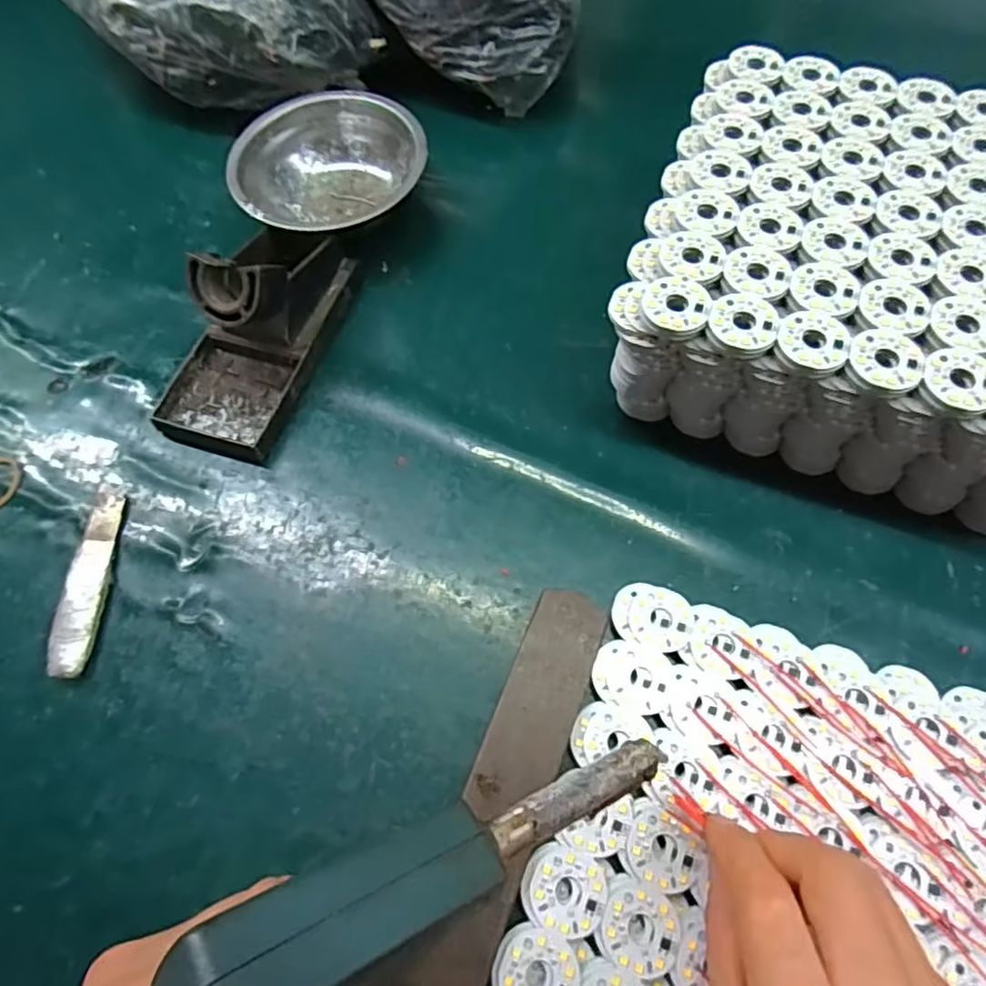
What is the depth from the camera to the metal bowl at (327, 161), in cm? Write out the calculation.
Edges: (225, 161), (427, 161)
Actual size across the line of sight ~ 14.1 cm
Size in pixels = 427 - 225 = 202 px
Focal length ~ 620 px
Depth = focal length * actual size / size in pixels = 620 * 14.1 / 202 = 43.3 cm
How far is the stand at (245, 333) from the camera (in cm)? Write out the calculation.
Edges: (280, 231), (229, 458)
Actual size across the line of sight ~ 13.6 cm
Size in pixels = sqrt((280 - 229)**2 + (458 - 231)**2) = 233 px
Depth = focal length * actual size / size in pixels = 620 * 13.6 / 233 = 36.2 cm
